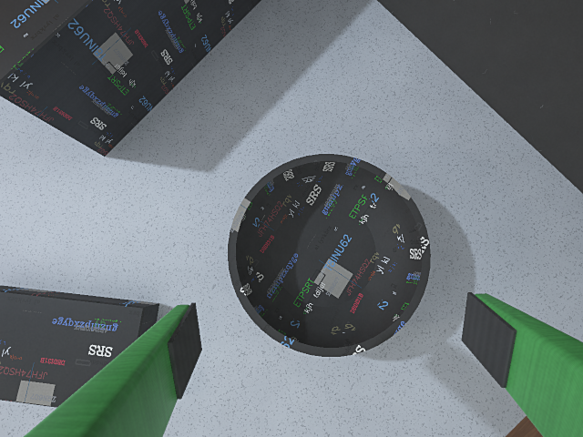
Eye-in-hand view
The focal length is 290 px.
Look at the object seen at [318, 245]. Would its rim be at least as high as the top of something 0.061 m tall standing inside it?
No.
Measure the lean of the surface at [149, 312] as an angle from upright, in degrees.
~0 degrees.
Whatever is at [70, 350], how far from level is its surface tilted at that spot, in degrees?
~0 degrees.
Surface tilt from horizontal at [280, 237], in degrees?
~1 degree.
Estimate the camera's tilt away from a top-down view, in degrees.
~10 degrees.
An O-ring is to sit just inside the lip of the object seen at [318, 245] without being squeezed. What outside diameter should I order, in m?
~0.095 m.
